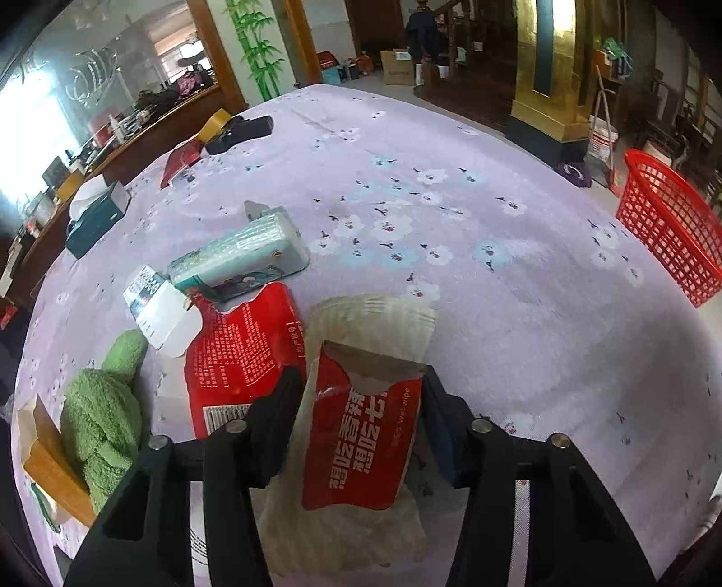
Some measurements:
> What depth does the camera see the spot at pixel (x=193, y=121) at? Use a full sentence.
The distance from the camera to the spot at pixel (x=193, y=121) is 55.7 cm.
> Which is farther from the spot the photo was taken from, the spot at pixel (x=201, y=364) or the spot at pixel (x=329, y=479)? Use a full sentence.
Comparing the spot at pixel (x=201, y=364) with the spot at pixel (x=329, y=479), the object at greater depth is the spot at pixel (x=201, y=364).
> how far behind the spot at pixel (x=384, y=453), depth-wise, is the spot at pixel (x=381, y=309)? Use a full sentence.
The range offset of the spot at pixel (x=381, y=309) beyond the spot at pixel (x=384, y=453) is 2.1 cm.
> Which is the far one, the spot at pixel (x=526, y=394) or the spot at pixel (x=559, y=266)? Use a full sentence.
As for the spot at pixel (x=526, y=394) and the spot at pixel (x=559, y=266), the farther away is the spot at pixel (x=559, y=266).
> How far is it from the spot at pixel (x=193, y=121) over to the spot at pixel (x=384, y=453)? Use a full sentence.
The straight-line distance between the spot at pixel (x=193, y=121) and the spot at pixel (x=384, y=453) is 87.0 cm.
